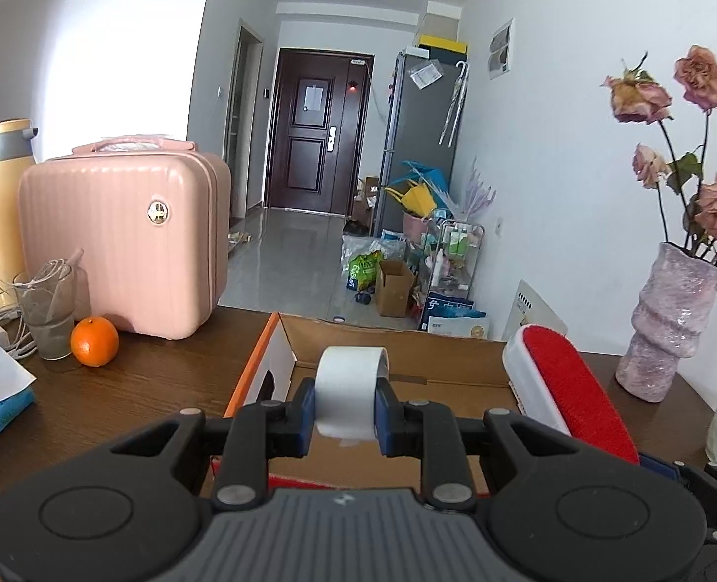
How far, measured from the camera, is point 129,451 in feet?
0.23

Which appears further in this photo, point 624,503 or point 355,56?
point 355,56

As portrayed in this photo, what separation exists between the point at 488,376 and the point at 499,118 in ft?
6.26

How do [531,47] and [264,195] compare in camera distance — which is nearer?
[531,47]

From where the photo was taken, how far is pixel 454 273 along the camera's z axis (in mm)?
2030

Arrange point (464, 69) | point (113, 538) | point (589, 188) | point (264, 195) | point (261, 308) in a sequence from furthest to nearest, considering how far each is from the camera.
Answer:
point (264, 195) → point (464, 69) → point (261, 308) → point (589, 188) → point (113, 538)

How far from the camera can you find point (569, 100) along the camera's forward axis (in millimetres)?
1101

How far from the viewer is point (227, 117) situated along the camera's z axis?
301.1 centimetres

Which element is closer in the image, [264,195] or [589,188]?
[589,188]

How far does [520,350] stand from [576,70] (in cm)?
140.0

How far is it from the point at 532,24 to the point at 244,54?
2.99 meters

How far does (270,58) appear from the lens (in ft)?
12.13

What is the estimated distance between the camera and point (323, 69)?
4020 mm

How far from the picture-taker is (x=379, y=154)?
14.524 feet

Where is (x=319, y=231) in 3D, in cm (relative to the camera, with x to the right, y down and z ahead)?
(-42.2, -63.8, 395.1)

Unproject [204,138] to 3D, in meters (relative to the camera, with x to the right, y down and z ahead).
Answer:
(-1.233, -1.243, 2.624)

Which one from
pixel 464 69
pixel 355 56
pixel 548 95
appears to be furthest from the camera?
pixel 355 56

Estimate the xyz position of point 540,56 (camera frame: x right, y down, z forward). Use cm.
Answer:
(85.0, -108.7, 130.5)

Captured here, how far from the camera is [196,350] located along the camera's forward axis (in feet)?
1.44

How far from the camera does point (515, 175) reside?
5.383 feet

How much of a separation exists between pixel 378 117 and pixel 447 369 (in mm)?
4427

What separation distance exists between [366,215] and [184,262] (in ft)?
12.24

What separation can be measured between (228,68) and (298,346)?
10.588 feet
